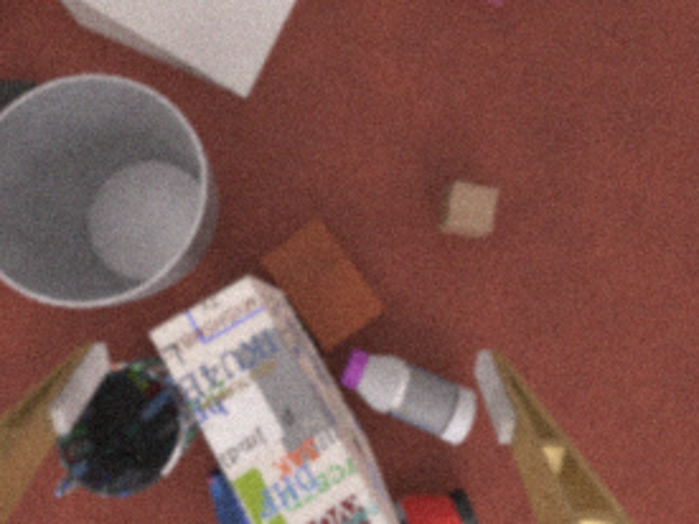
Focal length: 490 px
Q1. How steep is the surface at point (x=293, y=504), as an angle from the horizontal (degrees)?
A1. 0

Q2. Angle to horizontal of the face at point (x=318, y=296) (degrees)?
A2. 0

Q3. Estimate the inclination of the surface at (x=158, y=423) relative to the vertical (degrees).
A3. 90

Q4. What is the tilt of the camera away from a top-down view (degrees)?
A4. 6

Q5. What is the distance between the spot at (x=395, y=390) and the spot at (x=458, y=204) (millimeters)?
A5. 161

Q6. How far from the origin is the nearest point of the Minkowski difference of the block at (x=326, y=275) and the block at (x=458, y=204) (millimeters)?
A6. 82

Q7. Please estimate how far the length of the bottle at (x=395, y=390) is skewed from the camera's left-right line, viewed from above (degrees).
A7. 23

